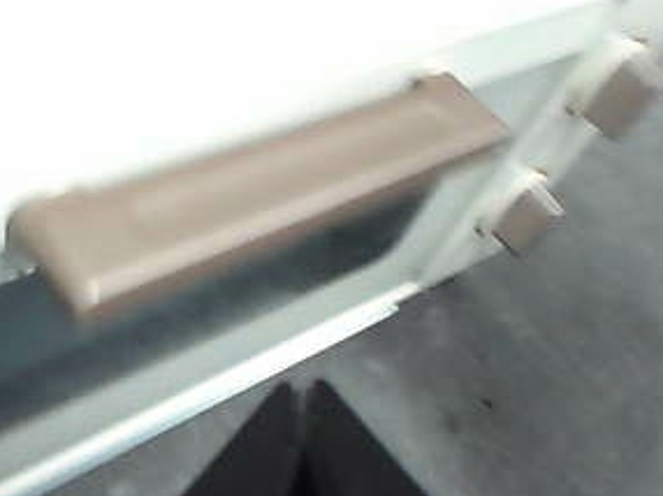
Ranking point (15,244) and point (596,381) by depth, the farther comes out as point (596,381).
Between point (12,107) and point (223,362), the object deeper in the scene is point (223,362).
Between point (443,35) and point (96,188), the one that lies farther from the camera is point (443,35).
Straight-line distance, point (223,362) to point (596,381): 208 mm.
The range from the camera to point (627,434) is 500 mm.
